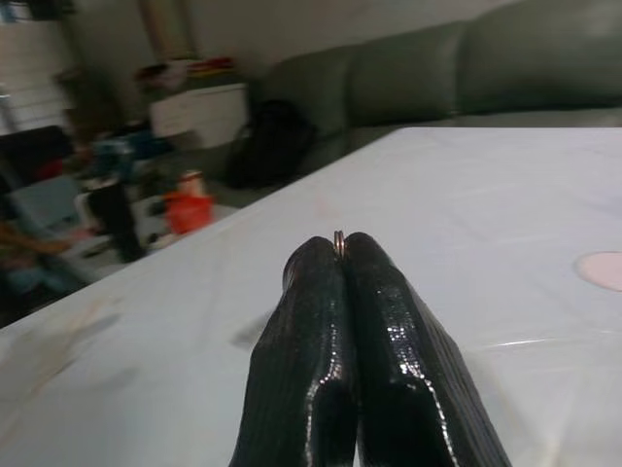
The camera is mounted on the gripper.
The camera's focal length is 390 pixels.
[request] Which of the two, the surface at (448, 253) or the surface at (563, 448), is further from the camera? Answer in a sentence.
[reply] For the surface at (448, 253) versus the surface at (563, 448), the deeper object is the surface at (448, 253).
[request] Give me the range from the camera to the surface at (445, 242). Give it in centimeters. Answer in a sentence.
[reply] In camera coordinates, the surface at (445, 242) has a depth of 33.2 cm.
[request] Of the surface at (191, 336) and the surface at (227, 234), is the latter farther from the camera?
[reply] Yes.
[request] Camera distance of the surface at (81, 378) in centimeters? Answer in a sentence.
[reply] The z-distance from the camera to the surface at (81, 378) is 25.2 cm.
[request] Checking: how far is the surface at (253, 321) from my camera right now in centimeters? Answer in a sentence.
[reply] From the lens, the surface at (253, 321) is about 27.4 cm away.
